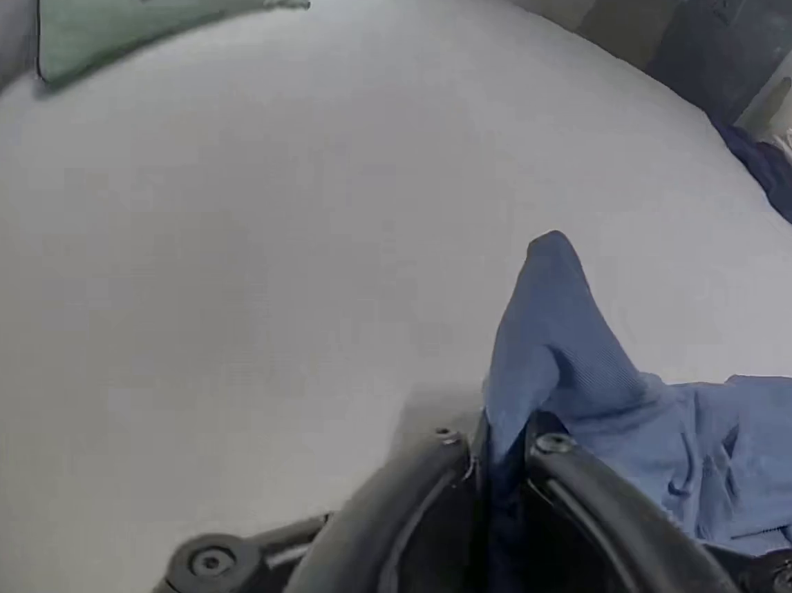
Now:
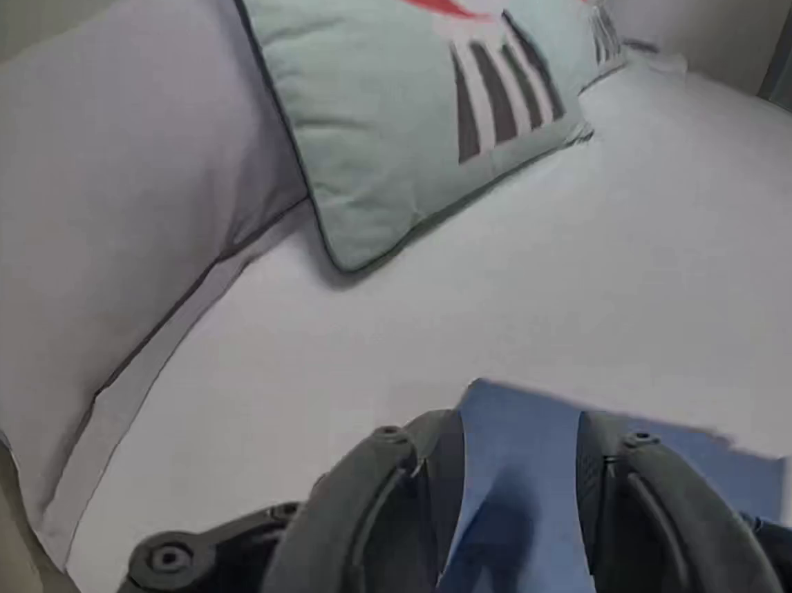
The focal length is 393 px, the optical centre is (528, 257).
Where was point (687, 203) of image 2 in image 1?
[361, 49]
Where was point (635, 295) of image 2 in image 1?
[247, 94]
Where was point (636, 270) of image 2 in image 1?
[262, 81]
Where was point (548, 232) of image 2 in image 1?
[203, 57]
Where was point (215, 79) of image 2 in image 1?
out of view
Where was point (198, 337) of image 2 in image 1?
out of view
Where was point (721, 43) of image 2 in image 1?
out of view
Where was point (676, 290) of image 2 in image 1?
[292, 94]
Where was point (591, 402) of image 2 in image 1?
[158, 155]
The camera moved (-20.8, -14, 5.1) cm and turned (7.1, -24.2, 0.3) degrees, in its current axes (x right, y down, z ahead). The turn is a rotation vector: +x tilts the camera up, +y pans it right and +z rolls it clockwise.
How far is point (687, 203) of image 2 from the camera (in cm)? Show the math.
Same point in image 1: (361, 49)
Lens distortion: too large to triangulate
Depth by eye ≈ 45.6 cm
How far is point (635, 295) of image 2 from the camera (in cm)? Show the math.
Same point in image 1: (247, 94)
Lens distortion: too large to triangulate
Depth by eye ≈ 32.7 cm
